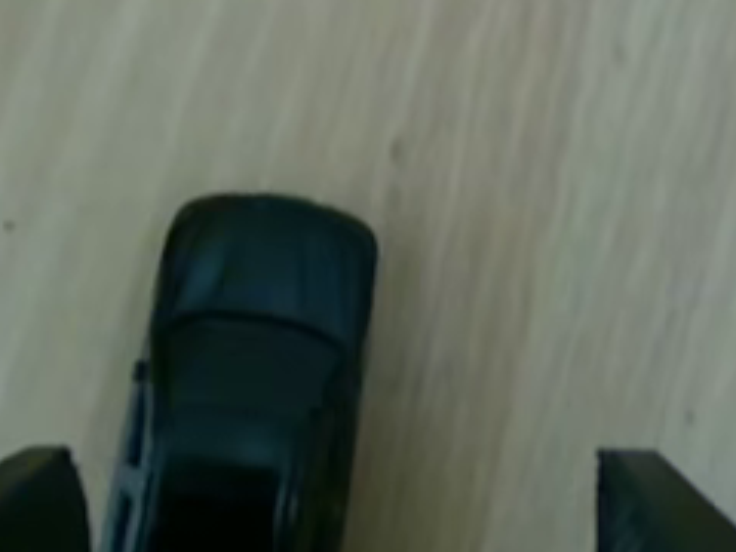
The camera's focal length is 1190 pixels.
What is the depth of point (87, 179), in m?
0.163
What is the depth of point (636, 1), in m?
0.177
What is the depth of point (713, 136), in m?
0.172
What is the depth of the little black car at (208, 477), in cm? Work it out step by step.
Real span ≈ 2.6 cm
Endpoints: (122, 466), (346, 496)
Apparent span = √((346 − 122)² + (496 − 466)²) = 226 px
Distance = focal length × real span ÷ apparent span = 1190 × 2.6 ÷ 226 = 13.7 cm
